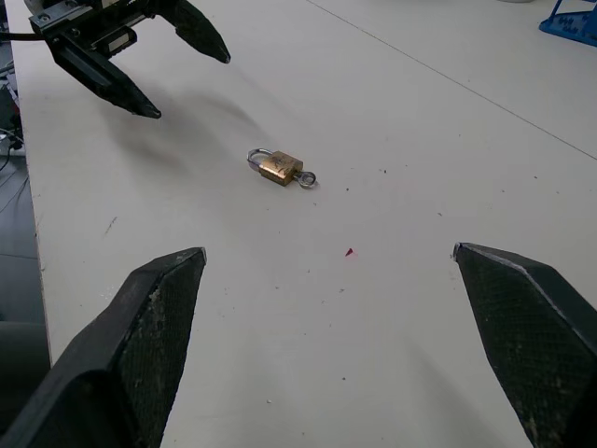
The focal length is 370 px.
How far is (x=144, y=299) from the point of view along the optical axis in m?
0.068

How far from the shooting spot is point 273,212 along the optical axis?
239 millimetres

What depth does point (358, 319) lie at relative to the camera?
0.613ft

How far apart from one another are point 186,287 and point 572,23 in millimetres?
571

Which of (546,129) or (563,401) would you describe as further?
(546,129)

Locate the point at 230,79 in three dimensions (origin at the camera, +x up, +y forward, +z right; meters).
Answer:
(0.138, 0.352, -0.062)

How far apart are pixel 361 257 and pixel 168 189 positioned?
138 mm

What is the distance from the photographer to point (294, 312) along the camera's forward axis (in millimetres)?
191

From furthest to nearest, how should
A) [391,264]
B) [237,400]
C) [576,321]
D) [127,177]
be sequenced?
[127,177] > [391,264] > [237,400] > [576,321]

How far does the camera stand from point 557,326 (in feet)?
0.207

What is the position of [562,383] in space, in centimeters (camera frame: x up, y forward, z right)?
(-2.7, 6.2, 4.5)

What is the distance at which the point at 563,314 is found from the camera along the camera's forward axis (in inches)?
2.47

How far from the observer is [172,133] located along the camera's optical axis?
0.969 feet

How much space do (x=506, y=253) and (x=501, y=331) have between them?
1.9 cm

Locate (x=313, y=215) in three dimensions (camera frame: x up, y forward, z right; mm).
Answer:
(6, 238, 12)

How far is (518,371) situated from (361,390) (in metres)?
0.099

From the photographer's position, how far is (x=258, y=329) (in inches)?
7.23

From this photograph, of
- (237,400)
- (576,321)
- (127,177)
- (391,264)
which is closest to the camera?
(576,321)

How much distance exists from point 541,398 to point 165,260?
0.082m

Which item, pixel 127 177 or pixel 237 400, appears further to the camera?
pixel 127 177

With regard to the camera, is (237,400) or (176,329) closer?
(176,329)

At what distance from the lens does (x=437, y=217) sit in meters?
0.235

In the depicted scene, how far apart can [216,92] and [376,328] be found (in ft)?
0.840
